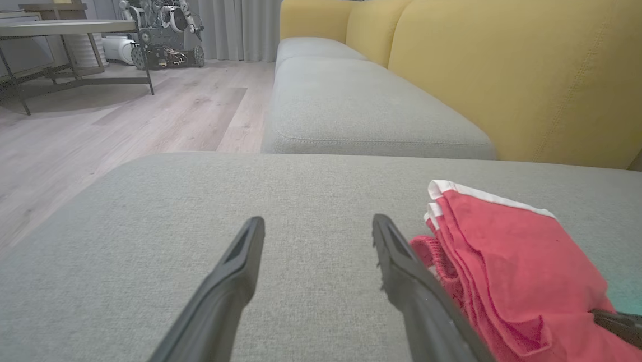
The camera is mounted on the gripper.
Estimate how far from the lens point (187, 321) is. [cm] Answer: roughly 5.9cm
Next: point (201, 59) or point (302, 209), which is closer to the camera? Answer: point (302, 209)
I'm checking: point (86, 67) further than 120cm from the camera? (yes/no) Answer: yes
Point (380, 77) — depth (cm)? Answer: roughly 106.9cm
